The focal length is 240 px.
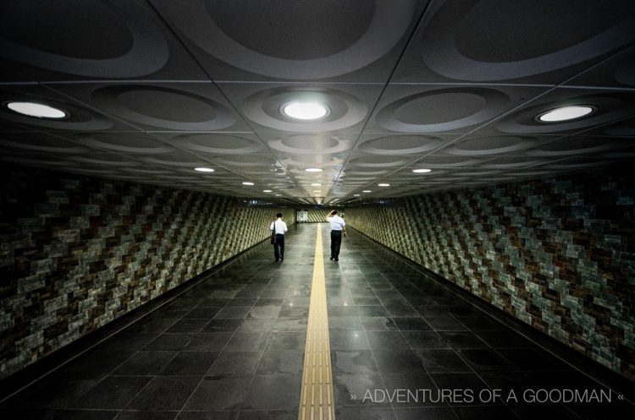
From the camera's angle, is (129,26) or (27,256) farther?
(27,256)

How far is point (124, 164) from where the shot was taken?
2838 millimetres

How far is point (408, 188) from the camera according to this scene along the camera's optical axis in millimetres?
5984

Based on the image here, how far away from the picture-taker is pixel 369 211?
14.9 metres

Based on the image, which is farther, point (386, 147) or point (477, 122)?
point (386, 147)

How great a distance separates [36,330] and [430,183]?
6443 mm

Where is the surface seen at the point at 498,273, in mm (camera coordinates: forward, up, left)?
(4512, -1215, -3459)

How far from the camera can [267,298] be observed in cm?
503

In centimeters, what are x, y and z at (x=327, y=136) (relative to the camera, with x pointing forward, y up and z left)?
(195, 61, -8)

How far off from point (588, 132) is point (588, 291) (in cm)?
267

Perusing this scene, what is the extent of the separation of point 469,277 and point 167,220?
7.05 meters

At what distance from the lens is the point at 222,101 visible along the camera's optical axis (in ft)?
4.38

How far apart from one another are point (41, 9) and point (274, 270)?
23.0 feet

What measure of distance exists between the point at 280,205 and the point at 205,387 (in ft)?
46.4

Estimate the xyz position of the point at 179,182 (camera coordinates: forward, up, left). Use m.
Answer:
(4.74, 0.54, 2.78)

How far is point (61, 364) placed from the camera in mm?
2939

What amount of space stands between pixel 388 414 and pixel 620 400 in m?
2.52

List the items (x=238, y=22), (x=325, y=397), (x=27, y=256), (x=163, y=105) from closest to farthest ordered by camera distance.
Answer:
1. (x=238, y=22)
2. (x=163, y=105)
3. (x=325, y=397)
4. (x=27, y=256)

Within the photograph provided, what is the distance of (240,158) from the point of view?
2773 mm

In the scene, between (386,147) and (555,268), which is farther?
(555,268)

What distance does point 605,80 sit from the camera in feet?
3.52

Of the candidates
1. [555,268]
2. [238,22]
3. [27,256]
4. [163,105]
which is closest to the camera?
[238,22]

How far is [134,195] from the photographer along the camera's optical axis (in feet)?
15.0
